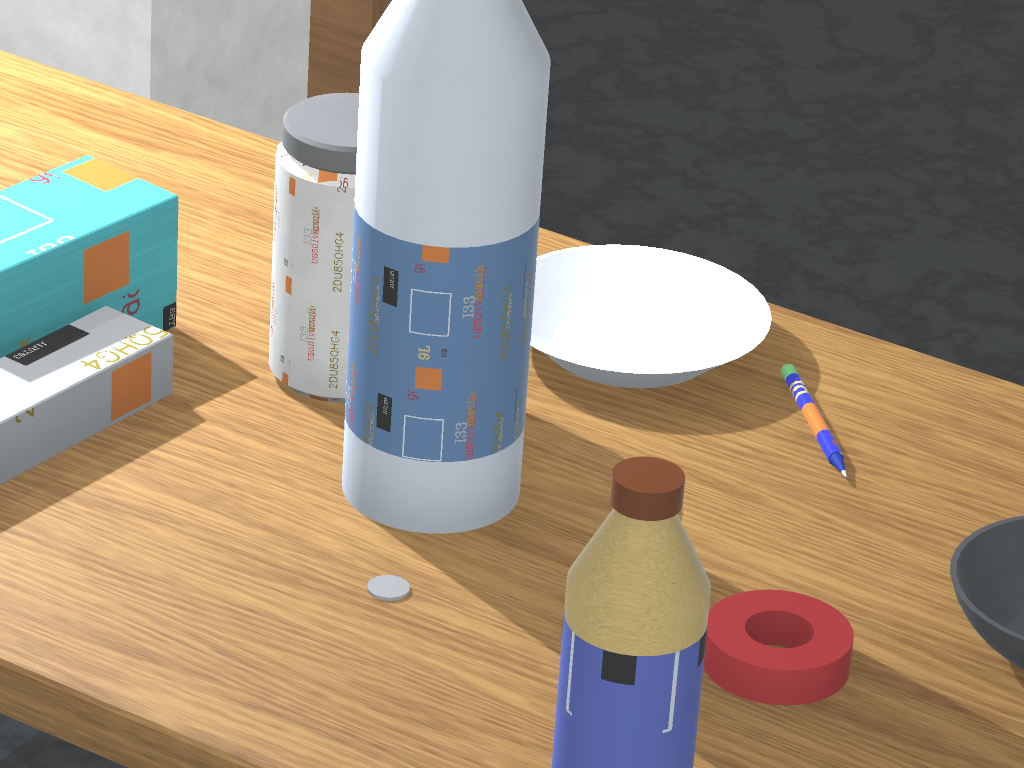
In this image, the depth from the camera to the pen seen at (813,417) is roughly 191 cm.
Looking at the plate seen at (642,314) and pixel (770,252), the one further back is pixel (770,252).
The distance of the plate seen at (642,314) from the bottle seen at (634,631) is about 50 cm.
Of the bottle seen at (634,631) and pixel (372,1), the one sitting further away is pixel (372,1).
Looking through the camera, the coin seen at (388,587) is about 175 cm away.
